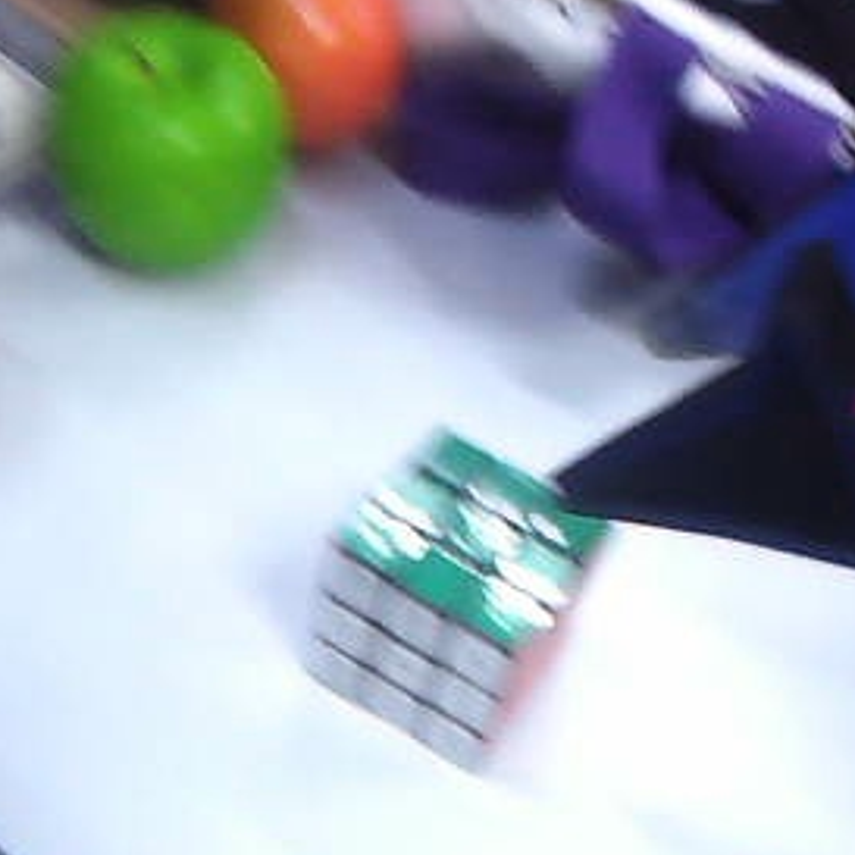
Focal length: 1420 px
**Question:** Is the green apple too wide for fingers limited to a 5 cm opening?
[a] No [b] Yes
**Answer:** b

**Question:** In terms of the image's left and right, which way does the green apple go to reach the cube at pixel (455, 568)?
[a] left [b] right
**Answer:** b

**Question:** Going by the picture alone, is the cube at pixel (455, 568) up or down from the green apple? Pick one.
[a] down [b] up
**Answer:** a

